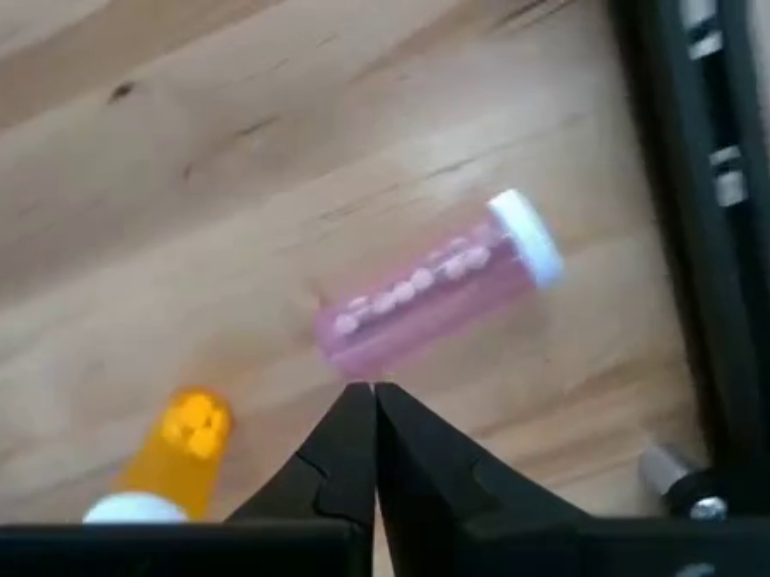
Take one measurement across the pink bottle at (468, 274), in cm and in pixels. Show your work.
True size ≈ 7.3 cm
Endpoints: (330, 360), (543, 228)
Size in the image = √((543 - 330)² + (360 - 228)²) = 251 px
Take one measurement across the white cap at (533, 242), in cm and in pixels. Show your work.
True size ≈ 2.9 cm
Endpoints: (502, 192), (556, 280)
Size in the image = √((556 - 502)² + (280 - 192)²) = 103 px
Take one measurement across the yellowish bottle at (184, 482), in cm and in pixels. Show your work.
True size ≈ 2.4 cm
Endpoints: (140, 450), (209, 501)
Size in the image = √((209 - 140)² + (501 - 450)²) = 86 px
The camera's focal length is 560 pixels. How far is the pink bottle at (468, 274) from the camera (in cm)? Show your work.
Distance = focal length · true size / size in the image = 560 · 7.3 / 251 = 16.3 cm
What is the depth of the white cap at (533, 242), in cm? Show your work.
Distance = focal length · true size / size in the image = 560 · 2.9 / 103 = 15.8 cm
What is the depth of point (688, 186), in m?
0.136
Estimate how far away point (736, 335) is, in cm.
14.5
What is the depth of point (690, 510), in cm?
15.7
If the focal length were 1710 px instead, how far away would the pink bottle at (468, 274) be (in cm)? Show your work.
Distance = focal length · true size / size in the image = 1710 · 7.3 / 251 = 49.7 cm
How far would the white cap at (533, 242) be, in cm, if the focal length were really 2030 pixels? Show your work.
Distance = focal length · true size / size in the image = 2030 · 2.9 / 103 = 57.2 cm
